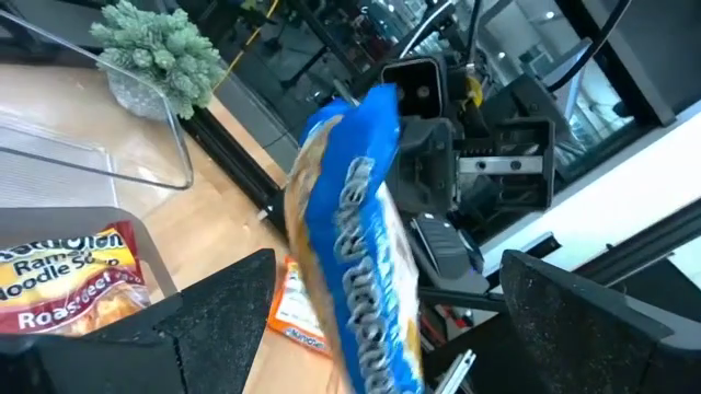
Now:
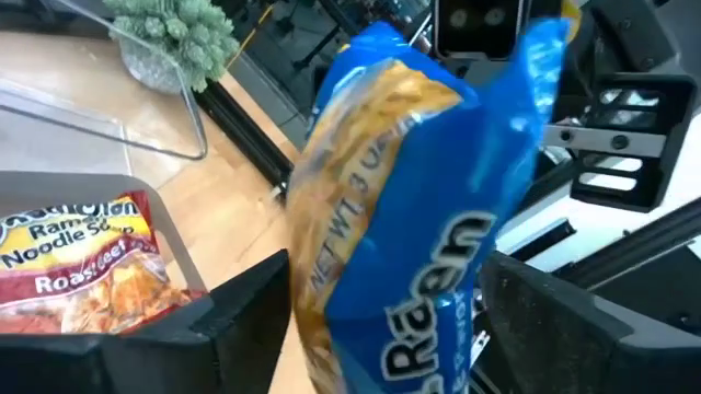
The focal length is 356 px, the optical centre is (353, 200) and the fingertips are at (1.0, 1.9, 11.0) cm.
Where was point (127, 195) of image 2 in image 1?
[113, 226]
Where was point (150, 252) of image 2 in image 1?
[135, 283]
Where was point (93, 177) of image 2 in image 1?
[79, 211]
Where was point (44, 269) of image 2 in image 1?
[27, 305]
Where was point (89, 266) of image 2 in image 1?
[73, 300]
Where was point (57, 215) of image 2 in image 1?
[42, 250]
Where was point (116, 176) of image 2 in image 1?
[102, 208]
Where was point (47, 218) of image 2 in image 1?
[32, 253]
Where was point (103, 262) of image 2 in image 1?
[87, 295]
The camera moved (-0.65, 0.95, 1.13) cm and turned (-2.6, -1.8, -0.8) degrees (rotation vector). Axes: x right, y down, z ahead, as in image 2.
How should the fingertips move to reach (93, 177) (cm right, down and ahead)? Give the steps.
Match in image 1: (79, 211)
Lens distortion: small
Without the rotation = (79, 211) rotated by (2.6, 1.8, 0.8) degrees = (96, 191)
Parallax in y = 191 − 177 = 14 px
Pixels from centre = 191 − 200 = -9 px
Depth = (focal length × move down − pixels from centre × move ahead) / parallax = (356 × 0.95 − (-9) × 1.13) / 14 = (338.2 − (-10.17)) / 14 = 348.37 / 14 = 24.9 cm
Right of the camera ≈ -18.5 cm
Down from the camera ≈ -1.6 cm
Offset = (right, down, depth) − fingertips = (-18.5, -1.6, 24.9) − (1.0, 1.9, 11.0) = (-19.5, -3.5, 13.9) cm
Between the fingers? no
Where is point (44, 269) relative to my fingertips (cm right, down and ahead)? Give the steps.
Match in image 1: (27, 305)
Lens distortion: small
Without the rotation = (27, 305) rotated by (2.6, 1.8, 0.8) degrees = (49, 281)
Parallax in y = 281 − 269 = 12 px
Pixels from centre = 281 − 200 = 81 px
Depth = (focal length × move down − pixels from centre × move ahead) / parallax = (356 × 0.95 − 81 × 1.13) / 12 = (338.2 − 91.53) / 12 = 246.67 / 12 = 20.6 cm
Right of the camera ≈ -18.2 cm
Down from the camera ≈ 4.1 cm
Offset = (right, down, depth) − fingertips = (-18.2, 4.1, 20.6) − (1.0, 1.9, 11.0) = (-19.2, 2.2, 9.6) cm
Between the fingers? no
